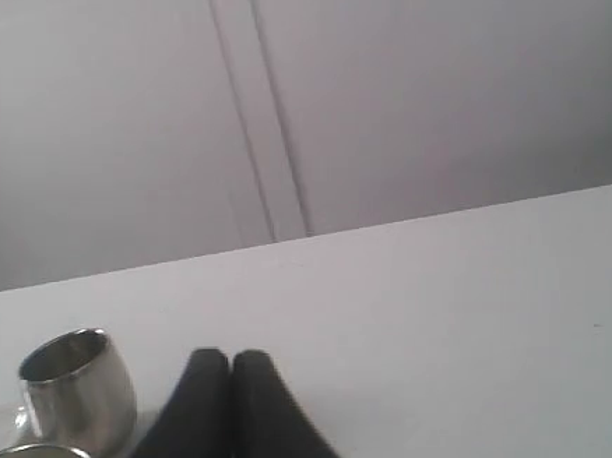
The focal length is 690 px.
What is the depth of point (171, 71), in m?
1.146
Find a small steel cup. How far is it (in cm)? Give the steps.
Position in the image: (77, 391)
Edge pixels: (28, 411), (131, 384)
Span in pixels = √((131 − 28)² + (411 − 384)²) = 106 px
Actual span ≈ 7.4 cm
Depth = focal length × actual span ÷ span in pixels = 690 × 7.4 ÷ 106 = 48.2 cm
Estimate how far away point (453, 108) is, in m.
1.084
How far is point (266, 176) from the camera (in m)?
1.190
